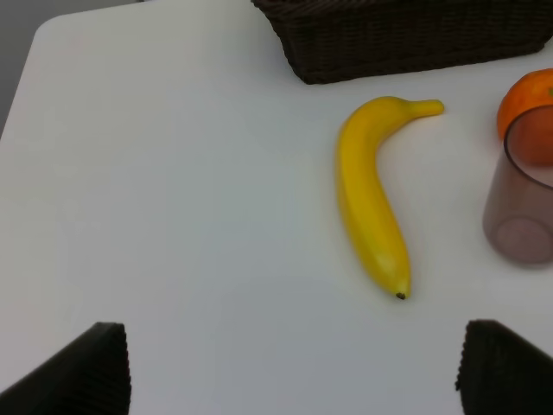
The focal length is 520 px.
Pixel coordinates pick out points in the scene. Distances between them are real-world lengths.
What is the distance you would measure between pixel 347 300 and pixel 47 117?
1.185 ft

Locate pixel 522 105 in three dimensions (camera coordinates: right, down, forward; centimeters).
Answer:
(19.0, -7.6, 41.1)

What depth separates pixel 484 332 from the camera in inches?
4.10

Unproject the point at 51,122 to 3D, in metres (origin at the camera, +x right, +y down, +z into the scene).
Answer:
(-0.227, -0.083, 0.535)

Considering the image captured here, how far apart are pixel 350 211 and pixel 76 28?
427 millimetres

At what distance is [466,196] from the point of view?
425 mm

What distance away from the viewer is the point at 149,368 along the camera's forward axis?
0.373 metres

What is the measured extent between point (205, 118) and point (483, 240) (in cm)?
27.6

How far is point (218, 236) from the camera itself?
1.413 ft

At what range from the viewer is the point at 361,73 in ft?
1.661

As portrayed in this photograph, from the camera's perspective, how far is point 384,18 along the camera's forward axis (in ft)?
1.473

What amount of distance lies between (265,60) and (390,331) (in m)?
0.316

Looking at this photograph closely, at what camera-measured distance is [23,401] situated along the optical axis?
78mm

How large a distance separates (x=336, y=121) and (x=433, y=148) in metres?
0.091

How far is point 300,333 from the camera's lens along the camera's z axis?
14.74 inches

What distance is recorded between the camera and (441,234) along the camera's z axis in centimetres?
40.7

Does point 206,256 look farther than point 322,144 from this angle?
No

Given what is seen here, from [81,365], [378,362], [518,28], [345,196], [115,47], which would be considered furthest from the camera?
[115,47]

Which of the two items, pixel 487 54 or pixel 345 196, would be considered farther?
pixel 487 54

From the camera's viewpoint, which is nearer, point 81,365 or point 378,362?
point 81,365

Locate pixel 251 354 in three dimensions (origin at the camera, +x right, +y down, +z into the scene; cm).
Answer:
(-1.8, 10.5, 37.0)

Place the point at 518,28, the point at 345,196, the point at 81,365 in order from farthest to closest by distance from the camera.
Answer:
1. the point at 518,28
2. the point at 345,196
3. the point at 81,365

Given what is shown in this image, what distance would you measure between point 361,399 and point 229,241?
158 millimetres
